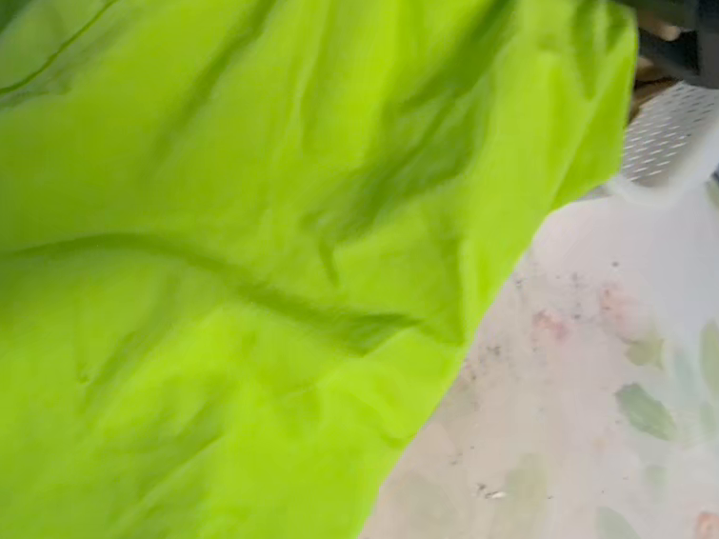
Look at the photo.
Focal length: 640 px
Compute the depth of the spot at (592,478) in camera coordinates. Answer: 38.2 centimeters
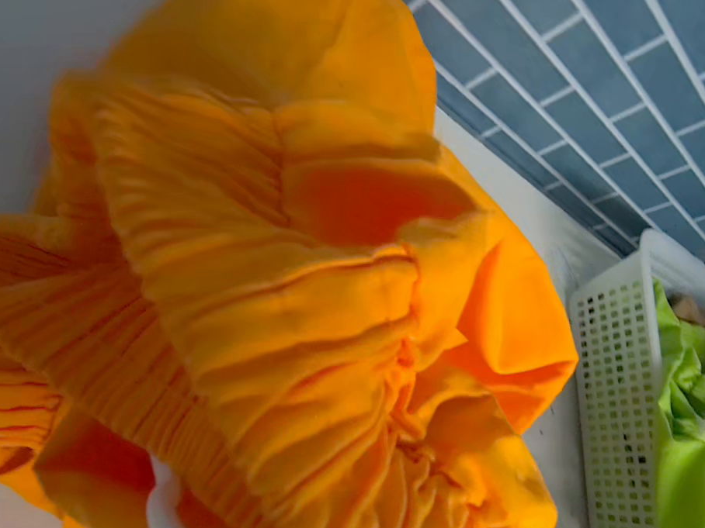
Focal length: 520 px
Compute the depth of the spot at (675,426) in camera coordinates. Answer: 40.5 centimeters
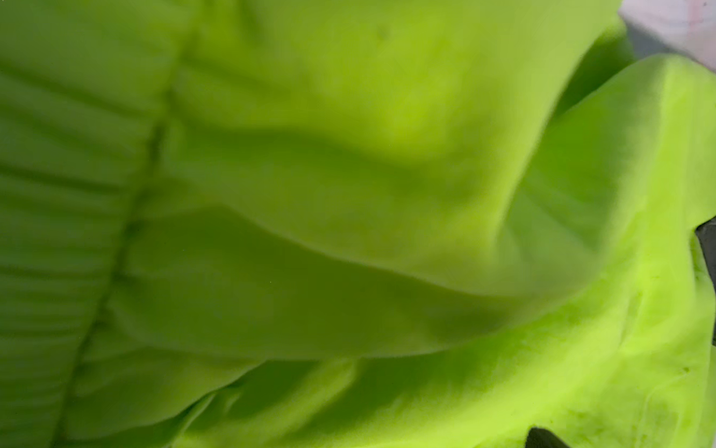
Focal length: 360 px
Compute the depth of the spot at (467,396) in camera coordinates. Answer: 11.7 centimeters
